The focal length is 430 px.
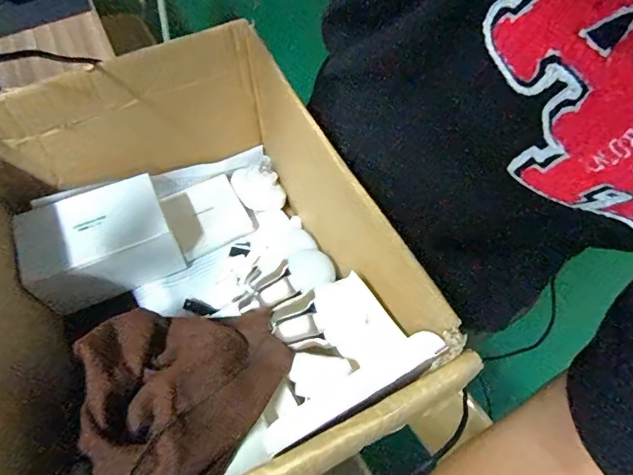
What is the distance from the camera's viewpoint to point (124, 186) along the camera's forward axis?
48.5 centimetres

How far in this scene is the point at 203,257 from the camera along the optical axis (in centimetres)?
53.3

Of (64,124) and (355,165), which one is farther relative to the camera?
(64,124)

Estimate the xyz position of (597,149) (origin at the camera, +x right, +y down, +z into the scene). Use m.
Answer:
(0.092, -0.029, 0.146)

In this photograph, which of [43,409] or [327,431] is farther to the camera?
[43,409]

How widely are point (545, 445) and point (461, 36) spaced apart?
0.259m

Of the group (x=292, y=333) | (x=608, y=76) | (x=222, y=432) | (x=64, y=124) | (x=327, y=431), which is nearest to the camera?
(x=608, y=76)

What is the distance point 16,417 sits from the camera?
402mm

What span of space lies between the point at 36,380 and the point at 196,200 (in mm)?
267

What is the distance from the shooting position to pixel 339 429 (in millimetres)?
254

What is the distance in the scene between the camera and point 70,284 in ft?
1.500

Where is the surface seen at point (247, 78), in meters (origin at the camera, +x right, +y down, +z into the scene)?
(-0.079, -0.180, 0.491)

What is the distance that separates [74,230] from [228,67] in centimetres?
24.3

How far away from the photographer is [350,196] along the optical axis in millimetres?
424

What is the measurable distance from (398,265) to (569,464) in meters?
0.162

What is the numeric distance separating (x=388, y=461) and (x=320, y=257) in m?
0.204

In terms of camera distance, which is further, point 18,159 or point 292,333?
point 18,159

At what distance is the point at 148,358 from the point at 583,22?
380 millimetres

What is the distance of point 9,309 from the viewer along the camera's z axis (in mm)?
417

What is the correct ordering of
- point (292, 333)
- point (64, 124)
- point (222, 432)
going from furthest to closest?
point (64, 124), point (292, 333), point (222, 432)

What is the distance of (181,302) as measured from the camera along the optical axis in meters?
0.504

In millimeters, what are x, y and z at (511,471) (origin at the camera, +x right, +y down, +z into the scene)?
(100, 120, 223)

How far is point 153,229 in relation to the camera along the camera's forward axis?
453mm
